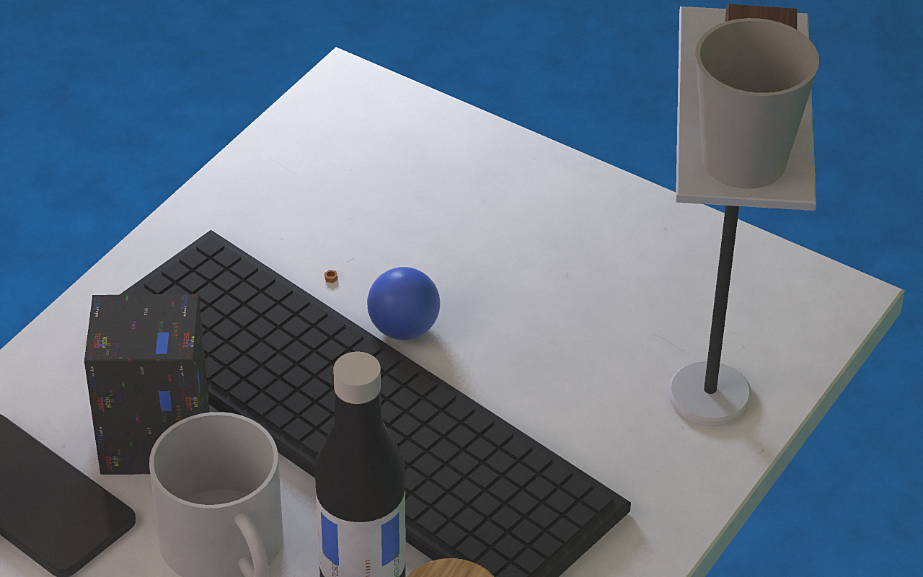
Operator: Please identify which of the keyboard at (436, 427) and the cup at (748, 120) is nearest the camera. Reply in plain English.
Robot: That would be the cup.
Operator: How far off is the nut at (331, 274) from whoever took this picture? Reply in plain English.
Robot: It's 1.93 m away.
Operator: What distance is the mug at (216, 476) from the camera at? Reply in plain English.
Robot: The mug at (216, 476) sits about 1.75 m away.
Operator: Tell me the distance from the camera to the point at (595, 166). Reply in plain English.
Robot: About 2.03 m.
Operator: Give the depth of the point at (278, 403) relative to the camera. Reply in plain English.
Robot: Estimated at 1.81 m.
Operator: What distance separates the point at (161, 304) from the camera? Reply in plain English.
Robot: 1.73 m or so.
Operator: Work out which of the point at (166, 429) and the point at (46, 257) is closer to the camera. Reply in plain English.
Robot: Looks like the point at (166, 429).
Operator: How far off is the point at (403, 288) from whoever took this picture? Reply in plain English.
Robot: Roughly 1.84 m from the viewpoint.
